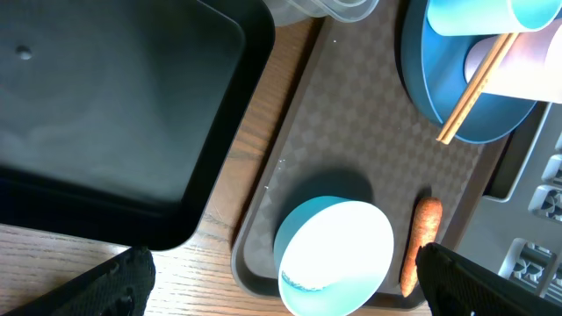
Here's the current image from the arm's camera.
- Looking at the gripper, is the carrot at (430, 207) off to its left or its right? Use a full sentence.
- The carrot at (430, 207) lies to the gripper's right.
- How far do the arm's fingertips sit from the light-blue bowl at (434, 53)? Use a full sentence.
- The light-blue bowl at (434, 53) is located 29.8cm from the end effector's fingertips.
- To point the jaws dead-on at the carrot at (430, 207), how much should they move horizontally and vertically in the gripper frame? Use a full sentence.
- The alignment correction needed for the carrot at (430, 207) in the gripper's own frame is 16.9cm right and 12.0cm down.
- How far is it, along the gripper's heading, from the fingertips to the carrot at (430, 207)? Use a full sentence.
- The gripper's remaining advance to be level with the carrot at (430, 207) is 19.6cm.
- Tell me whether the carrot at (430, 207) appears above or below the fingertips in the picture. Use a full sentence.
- The carrot at (430, 207) appears above the fingertips in the picture.
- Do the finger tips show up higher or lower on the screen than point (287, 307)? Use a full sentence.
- The finger tips are higher in the photo.
